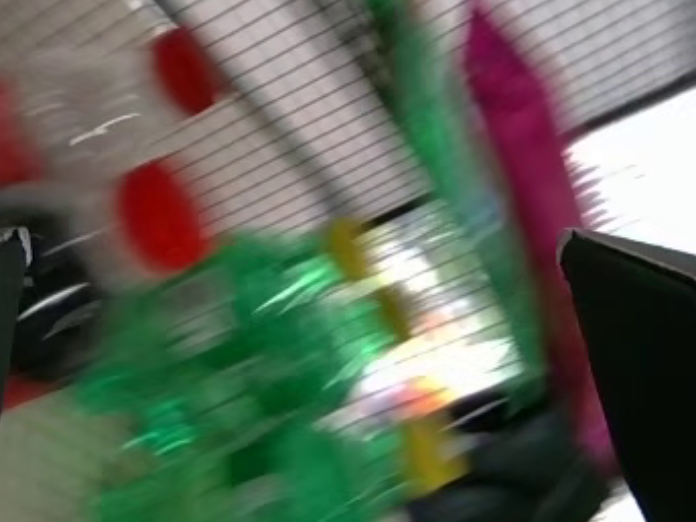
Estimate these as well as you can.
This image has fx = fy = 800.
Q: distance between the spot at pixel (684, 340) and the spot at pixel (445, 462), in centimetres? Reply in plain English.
Taking depth into account, the spot at pixel (684, 340) and the spot at pixel (445, 462) are 27.2 centimetres apart.
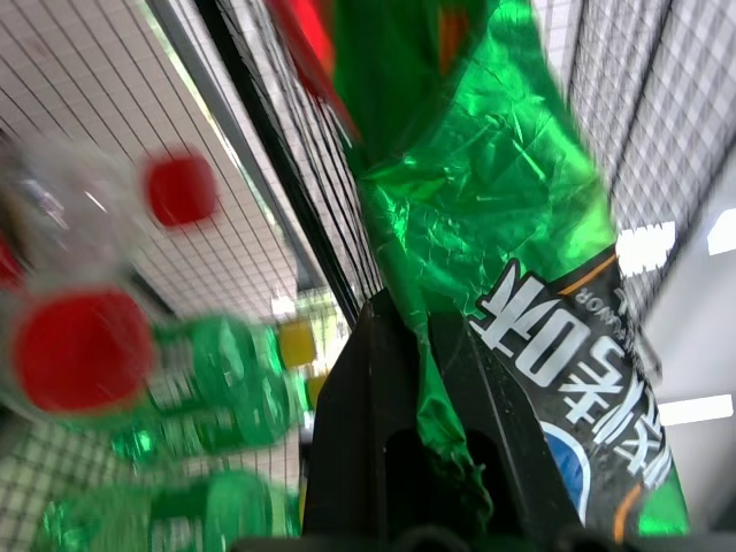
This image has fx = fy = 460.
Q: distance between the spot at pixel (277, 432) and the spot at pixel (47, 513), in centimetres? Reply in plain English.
Taking depth into account, the spot at pixel (277, 432) and the spot at pixel (47, 513) are 12.8 centimetres apart.
